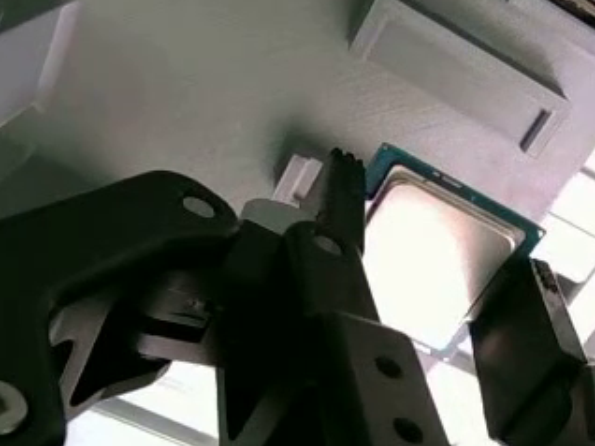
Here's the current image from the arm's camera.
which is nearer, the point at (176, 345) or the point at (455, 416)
The closer one is the point at (176, 345).
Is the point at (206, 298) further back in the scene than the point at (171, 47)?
No
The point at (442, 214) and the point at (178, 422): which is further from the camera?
The point at (178, 422) is farther.
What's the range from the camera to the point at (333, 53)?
Approximately 204 millimeters.
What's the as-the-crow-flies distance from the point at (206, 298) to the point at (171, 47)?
116 millimeters
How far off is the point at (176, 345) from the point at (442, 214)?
About 59 millimeters, straight-line.
